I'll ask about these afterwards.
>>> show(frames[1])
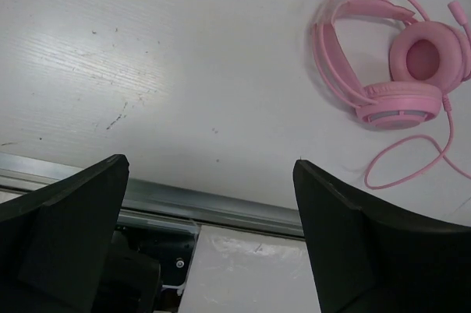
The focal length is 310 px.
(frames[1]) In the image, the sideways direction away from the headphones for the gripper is left.
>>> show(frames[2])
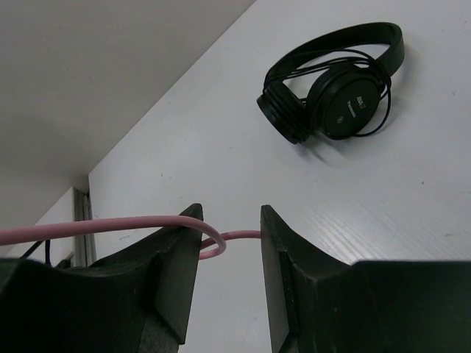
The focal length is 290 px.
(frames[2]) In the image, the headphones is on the right.
